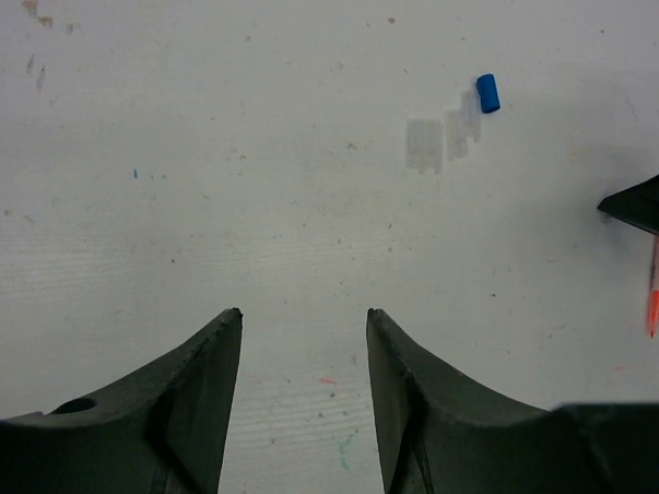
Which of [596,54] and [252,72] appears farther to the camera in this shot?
[596,54]

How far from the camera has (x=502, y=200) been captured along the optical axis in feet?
1.216

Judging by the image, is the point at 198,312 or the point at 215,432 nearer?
the point at 215,432

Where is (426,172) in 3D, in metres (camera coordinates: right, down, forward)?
(0.081, -0.062, 0.353)

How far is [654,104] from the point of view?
1.461 ft

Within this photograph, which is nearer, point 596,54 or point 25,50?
point 25,50

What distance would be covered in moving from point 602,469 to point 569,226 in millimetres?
412

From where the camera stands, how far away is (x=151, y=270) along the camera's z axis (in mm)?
281

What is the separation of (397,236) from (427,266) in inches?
1.37

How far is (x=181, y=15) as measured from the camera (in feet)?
1.025

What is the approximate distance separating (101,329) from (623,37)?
0.563m

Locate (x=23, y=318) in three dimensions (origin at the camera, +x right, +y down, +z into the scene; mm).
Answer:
(-185, 43, 256)

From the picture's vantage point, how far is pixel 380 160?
34.2 centimetres

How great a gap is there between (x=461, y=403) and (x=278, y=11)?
0.346 meters

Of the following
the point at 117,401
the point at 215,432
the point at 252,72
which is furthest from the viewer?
the point at 252,72

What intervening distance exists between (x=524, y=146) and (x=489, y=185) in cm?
5.7

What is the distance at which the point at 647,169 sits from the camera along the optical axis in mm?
428

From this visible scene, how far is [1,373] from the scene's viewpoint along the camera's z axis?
249mm

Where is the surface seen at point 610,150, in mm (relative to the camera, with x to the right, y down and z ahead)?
(280, -96, 417)

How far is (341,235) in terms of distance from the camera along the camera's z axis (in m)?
0.323

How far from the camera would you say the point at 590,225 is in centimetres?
39.6

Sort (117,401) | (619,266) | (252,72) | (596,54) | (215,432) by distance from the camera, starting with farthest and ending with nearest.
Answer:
(596,54) → (619,266) → (252,72) → (215,432) → (117,401)

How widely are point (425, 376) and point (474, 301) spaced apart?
280 mm
